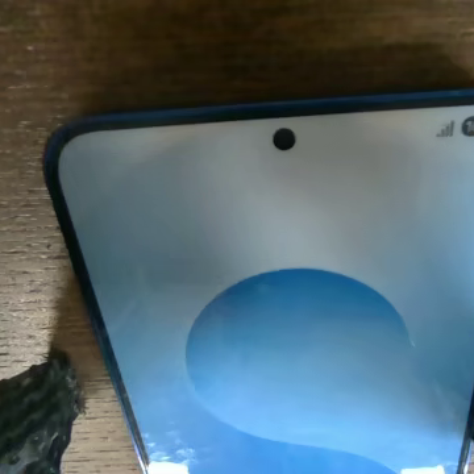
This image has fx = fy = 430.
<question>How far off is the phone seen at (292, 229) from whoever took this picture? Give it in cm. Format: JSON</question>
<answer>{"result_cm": 7.2}</answer>
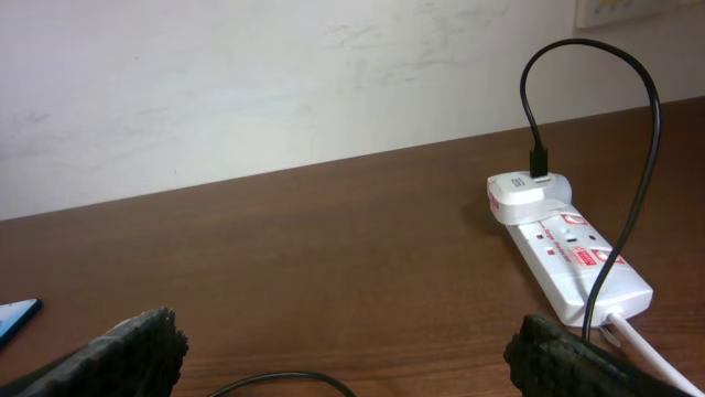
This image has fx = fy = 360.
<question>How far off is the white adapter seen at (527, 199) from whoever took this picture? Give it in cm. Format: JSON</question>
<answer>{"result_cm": 33.1}</answer>
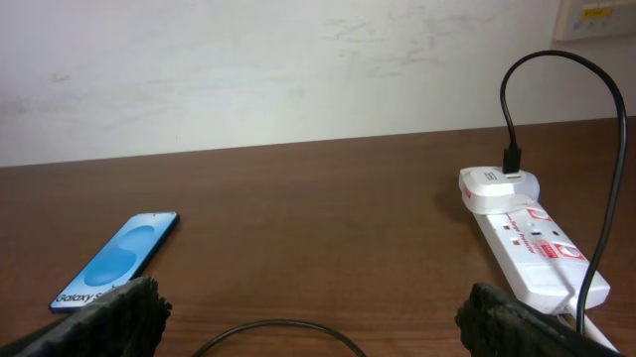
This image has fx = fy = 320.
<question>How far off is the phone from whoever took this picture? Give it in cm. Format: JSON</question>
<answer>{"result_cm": 36.7}</answer>
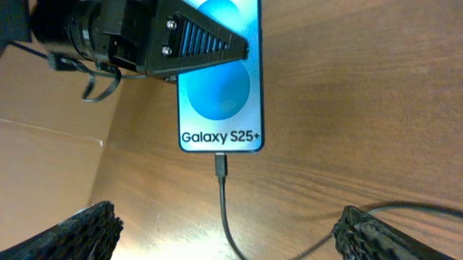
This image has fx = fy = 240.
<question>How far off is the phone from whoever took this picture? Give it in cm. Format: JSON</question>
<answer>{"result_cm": 19.6}</answer>
